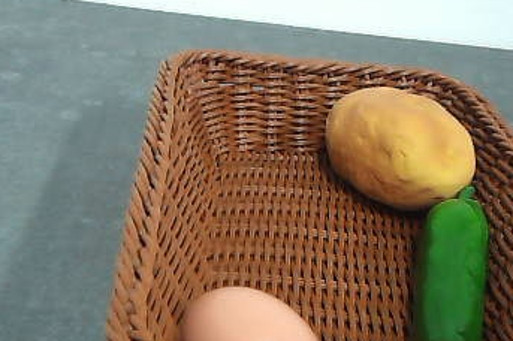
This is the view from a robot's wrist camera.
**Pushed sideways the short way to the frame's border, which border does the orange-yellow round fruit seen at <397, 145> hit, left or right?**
right

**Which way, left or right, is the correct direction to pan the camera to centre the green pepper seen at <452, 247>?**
right

